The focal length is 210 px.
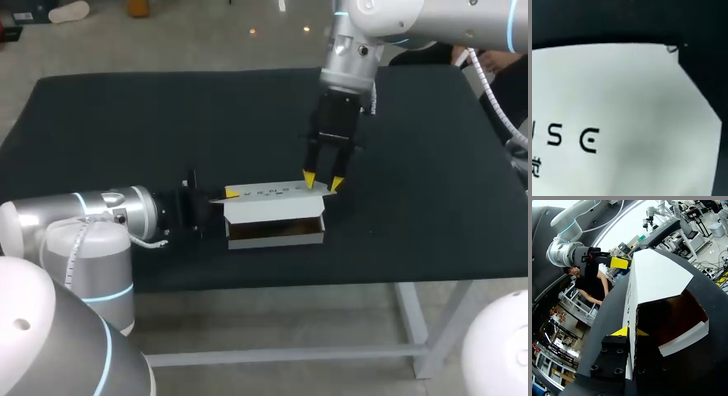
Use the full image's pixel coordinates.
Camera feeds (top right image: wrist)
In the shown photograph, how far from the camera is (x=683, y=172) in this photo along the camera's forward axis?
116 mm

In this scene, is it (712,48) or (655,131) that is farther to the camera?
(712,48)

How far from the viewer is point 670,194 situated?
0.12 meters

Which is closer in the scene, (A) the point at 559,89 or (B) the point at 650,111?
(B) the point at 650,111

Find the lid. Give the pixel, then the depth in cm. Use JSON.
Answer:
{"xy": [598, 122], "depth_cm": 13.3}

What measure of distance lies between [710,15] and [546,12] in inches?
5.60

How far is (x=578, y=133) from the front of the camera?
0.14 m

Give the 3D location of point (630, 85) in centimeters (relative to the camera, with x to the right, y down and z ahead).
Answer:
(0.1, -0.8, 13.1)

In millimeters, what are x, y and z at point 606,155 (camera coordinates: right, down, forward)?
(-15, 36, 128)

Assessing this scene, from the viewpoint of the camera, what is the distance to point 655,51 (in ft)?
0.43

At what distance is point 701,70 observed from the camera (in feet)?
0.52

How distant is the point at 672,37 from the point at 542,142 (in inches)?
4.92

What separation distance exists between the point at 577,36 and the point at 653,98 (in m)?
0.10

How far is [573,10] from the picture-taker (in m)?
0.17

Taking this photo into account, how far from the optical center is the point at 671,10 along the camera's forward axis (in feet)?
0.49

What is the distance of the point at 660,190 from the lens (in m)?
0.12

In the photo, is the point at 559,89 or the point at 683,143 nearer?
the point at 683,143

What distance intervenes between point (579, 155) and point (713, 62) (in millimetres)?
119
